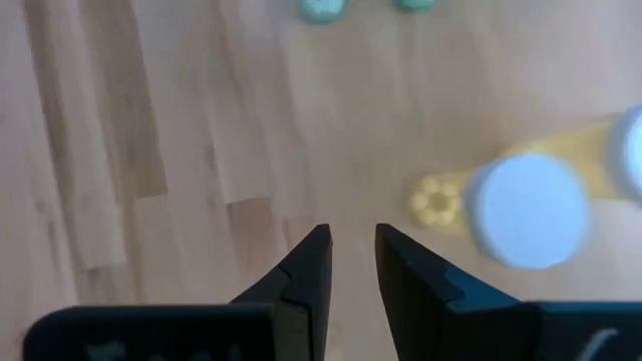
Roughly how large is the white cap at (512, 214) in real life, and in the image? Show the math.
True span ≈ 5.4 cm
Endpoints: (468, 223), (589, 201)
Apparent span = √((589 − 468)² + (223 − 201)²) = 123 px
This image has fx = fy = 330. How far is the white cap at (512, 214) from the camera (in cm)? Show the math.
Depth = focal length × true span ÷ apparent span = 330 × 5.4 ÷ 123 = 14.5 cm
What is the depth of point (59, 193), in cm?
26.6
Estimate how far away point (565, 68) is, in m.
0.30
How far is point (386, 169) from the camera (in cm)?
28.3
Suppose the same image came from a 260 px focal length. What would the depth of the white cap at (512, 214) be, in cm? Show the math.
Depth = focal length × true span ÷ apparent span = 260 × 5.4 ÷ 123 = 11.4 cm
